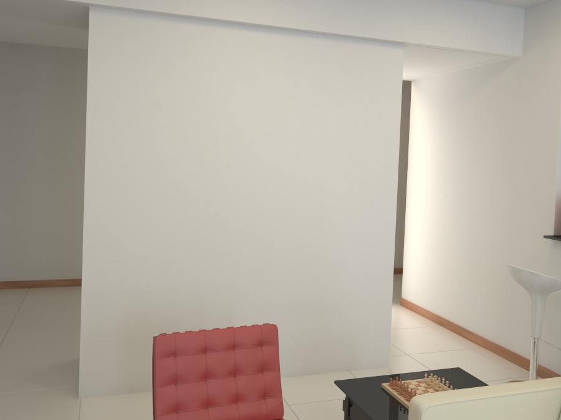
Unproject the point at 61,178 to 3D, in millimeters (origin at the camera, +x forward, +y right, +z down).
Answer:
(7029, -2781, -401)

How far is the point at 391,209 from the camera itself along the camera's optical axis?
466 cm

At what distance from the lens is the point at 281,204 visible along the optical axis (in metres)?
4.34

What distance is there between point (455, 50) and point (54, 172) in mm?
5030

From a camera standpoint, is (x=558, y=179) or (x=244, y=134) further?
(x=558, y=179)

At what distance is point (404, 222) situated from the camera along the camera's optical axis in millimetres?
8655

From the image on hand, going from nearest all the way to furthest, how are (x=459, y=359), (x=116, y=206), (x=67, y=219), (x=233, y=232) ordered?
(x=116, y=206), (x=233, y=232), (x=459, y=359), (x=67, y=219)

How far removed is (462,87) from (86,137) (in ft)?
12.5

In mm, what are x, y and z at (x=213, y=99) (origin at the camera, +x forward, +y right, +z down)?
(4090, -500, -831)

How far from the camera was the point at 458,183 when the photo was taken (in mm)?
5727

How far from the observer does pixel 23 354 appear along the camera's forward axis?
15.8 ft

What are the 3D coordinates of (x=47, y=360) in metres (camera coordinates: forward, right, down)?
(4.71, -1.94, 1.25)

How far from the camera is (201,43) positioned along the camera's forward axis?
402 centimetres

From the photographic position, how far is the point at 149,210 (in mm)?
4031

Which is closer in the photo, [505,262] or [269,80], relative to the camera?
[269,80]

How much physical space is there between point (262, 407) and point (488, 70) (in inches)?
154

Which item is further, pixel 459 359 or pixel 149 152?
pixel 459 359

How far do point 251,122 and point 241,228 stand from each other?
2.69 feet

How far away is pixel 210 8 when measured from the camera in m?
3.92

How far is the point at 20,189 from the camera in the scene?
22.6 ft

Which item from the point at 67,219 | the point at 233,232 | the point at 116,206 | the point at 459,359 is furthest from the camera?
the point at 67,219

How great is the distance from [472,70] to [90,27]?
370cm

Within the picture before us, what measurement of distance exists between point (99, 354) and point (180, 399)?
4.50 feet
